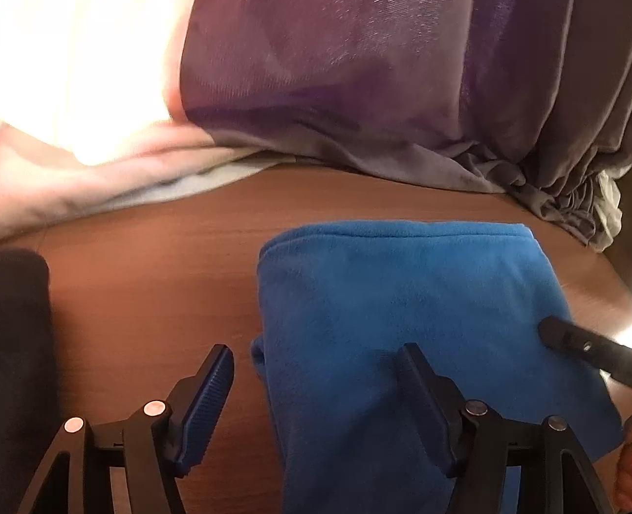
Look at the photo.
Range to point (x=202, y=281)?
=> ~18.3 cm
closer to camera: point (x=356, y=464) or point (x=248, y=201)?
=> Point (x=356, y=464)
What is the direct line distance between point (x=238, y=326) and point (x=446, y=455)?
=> ~13.4 cm
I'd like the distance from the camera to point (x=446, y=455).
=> ~5.9 cm
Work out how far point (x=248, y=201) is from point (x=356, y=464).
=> ~21.8 cm
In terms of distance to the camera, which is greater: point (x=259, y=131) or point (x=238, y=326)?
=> Point (x=259, y=131)
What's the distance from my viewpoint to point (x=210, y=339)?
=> ~15.7 cm
